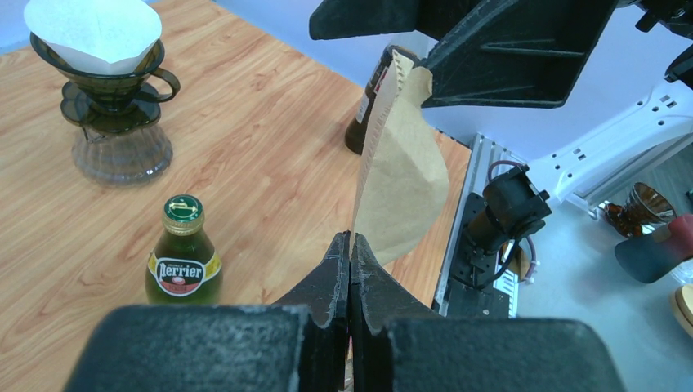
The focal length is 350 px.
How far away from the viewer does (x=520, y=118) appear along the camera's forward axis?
757mm

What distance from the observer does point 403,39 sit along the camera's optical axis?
0.497 m

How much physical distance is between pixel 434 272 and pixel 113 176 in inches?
17.50

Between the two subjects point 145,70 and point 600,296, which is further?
point 600,296

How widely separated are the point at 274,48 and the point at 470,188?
0.492 m

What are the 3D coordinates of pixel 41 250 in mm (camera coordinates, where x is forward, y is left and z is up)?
(368, 328, -54)

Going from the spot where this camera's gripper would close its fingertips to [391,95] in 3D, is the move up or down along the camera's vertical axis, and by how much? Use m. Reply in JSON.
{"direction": "up", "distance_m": 0.057}

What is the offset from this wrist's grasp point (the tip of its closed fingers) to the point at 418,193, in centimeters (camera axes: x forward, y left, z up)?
(0.0, -2.9, 2.0)

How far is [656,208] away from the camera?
0.730m

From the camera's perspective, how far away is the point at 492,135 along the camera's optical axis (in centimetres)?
80.6

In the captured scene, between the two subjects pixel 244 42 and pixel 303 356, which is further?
pixel 244 42

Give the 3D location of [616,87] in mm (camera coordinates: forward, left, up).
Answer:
(650, -491, 208)

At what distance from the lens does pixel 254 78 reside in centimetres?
65.5

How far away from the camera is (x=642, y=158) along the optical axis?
70.0cm

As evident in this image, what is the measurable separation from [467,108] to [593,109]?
240 millimetres

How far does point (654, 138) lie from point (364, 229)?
445 millimetres

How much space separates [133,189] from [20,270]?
0.138 metres

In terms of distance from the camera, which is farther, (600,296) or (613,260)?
(613,260)

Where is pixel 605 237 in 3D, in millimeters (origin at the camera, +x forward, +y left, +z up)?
(737, -533, -80)

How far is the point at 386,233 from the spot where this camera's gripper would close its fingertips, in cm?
1.7

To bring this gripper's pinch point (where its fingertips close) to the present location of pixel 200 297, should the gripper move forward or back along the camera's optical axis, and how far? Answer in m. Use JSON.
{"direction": "forward", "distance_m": 0.162}

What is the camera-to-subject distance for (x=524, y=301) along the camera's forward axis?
0.553 meters

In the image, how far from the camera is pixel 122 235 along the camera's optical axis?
40.6 cm

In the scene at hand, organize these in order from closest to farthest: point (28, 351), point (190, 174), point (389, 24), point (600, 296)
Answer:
1. point (389, 24)
2. point (28, 351)
3. point (190, 174)
4. point (600, 296)

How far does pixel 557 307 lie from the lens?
572 mm

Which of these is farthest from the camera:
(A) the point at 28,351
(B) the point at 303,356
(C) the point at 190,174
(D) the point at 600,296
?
(D) the point at 600,296

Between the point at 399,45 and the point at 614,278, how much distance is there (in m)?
0.591
